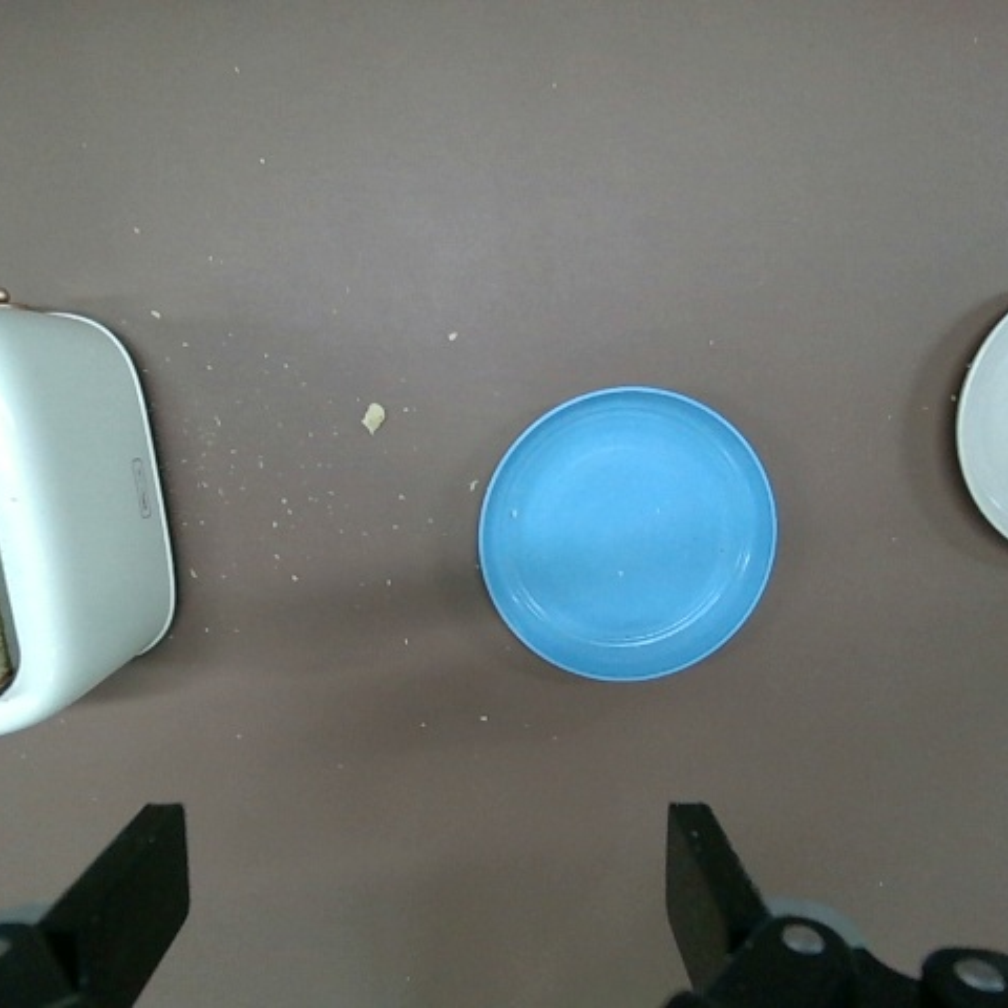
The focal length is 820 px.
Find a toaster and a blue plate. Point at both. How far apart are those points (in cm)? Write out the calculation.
Toaster: pixel (28, 393), depth ≈ 40.2 cm
Blue plate: pixel (631, 519), depth ≈ 55.8 cm
Offset across the image ≈ 33.4 cm
Depth offset = 55.8 − 40.2 = 15.6 cm
Total distance = √(offset across the image² + depth offset²) = √(33.4² + 15.6²) = 36.9 cm
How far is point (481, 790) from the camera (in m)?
0.592
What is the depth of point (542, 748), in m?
0.588
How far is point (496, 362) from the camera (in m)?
0.546
